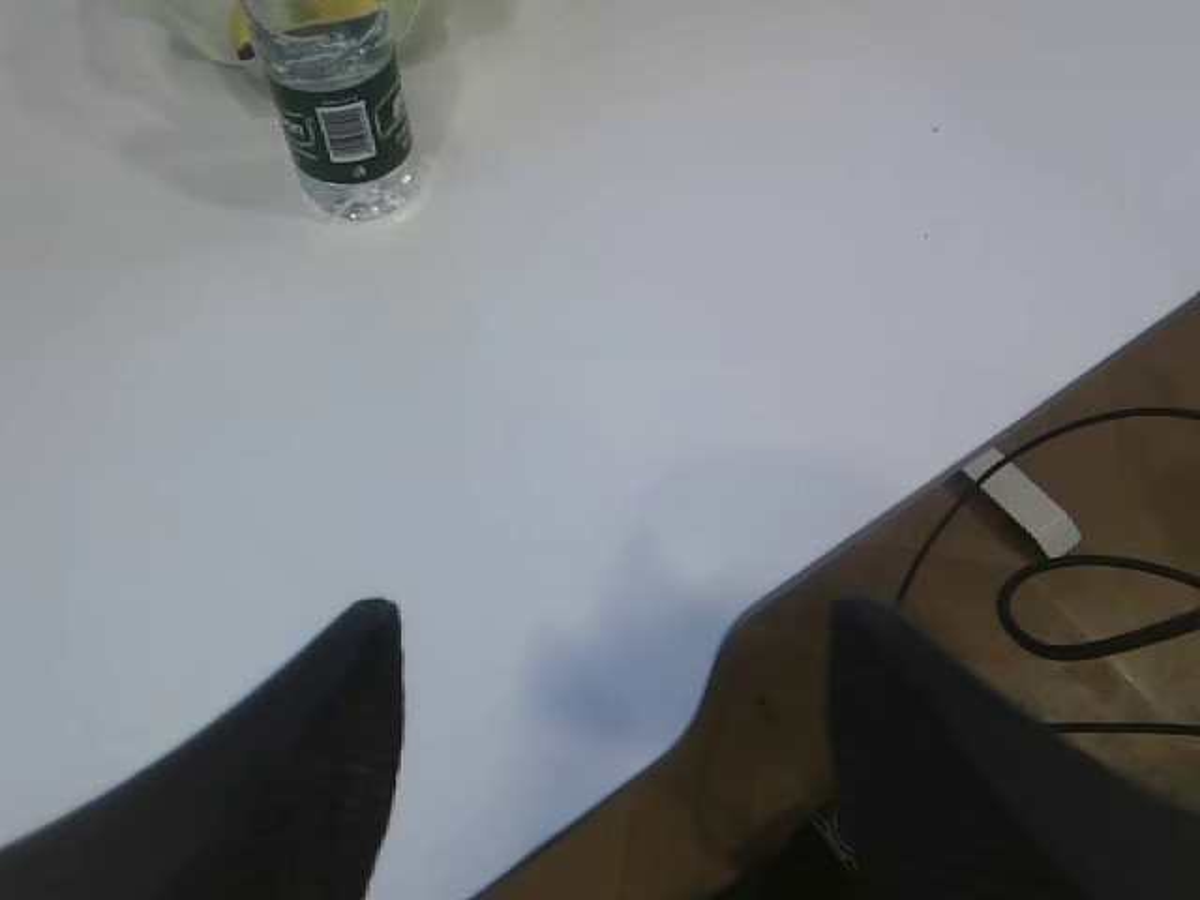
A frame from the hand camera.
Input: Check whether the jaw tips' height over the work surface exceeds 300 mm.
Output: no
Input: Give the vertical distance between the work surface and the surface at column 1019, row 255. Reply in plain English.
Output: The surface at column 1019, row 255 is 0 mm above the work surface.
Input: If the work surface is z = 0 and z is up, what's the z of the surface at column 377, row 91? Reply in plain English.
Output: Relative to the work surface, the height of the surface at column 377, row 91 is 73 mm.
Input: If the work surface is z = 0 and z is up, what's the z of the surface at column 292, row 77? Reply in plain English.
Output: Relative to the work surface, the height of the surface at column 292, row 77 is 86 mm.
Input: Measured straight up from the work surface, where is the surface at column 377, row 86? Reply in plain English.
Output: Measured up from the work surface, the surface at column 377, row 86 is at 75 mm.
